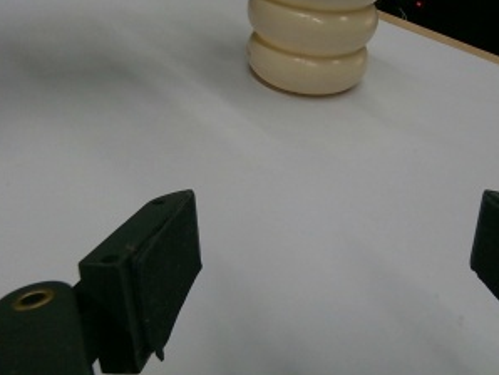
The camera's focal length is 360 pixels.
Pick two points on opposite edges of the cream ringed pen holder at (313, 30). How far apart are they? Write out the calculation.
Actual size ≈ 9.0 cm
Edges: (248, 46), (364, 46)
Size in the image = 364 - 248 = 116 px
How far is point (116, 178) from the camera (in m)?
0.204
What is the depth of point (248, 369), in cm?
13.8
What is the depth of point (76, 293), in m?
0.066
